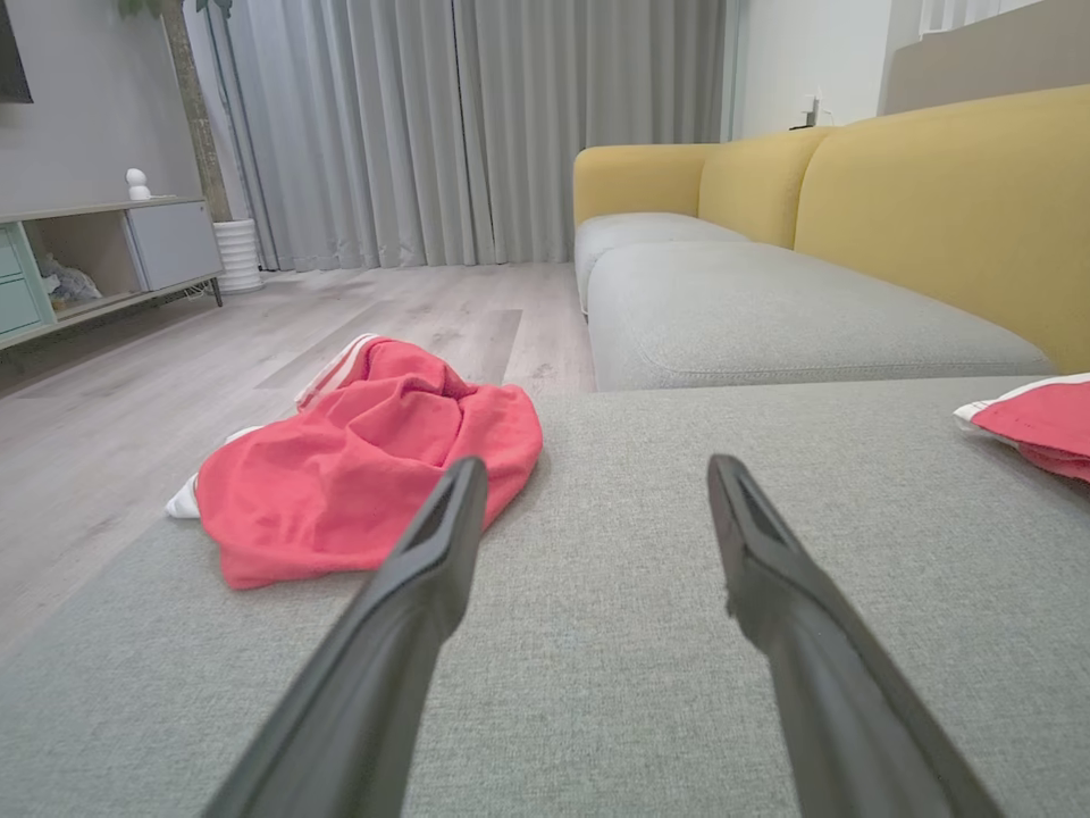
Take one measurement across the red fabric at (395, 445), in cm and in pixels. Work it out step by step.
True size ≈ 19.8 cm
Edges: (202, 518), (527, 397)
Apparent size = √((527 - 202)² + (518 - 397)²) = 347 px
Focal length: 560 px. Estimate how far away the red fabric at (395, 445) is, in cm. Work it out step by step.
Depth = focal length · true size / apparent size = 560 · 19.8 / 347 = 32.0 cm
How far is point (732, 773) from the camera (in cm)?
18.3
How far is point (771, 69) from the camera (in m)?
2.558
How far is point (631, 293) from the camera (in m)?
1.033
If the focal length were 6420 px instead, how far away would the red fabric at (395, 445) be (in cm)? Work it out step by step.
Depth = focal length · true size / apparent size = 6420 · 19.8 / 347 = 366.3 cm
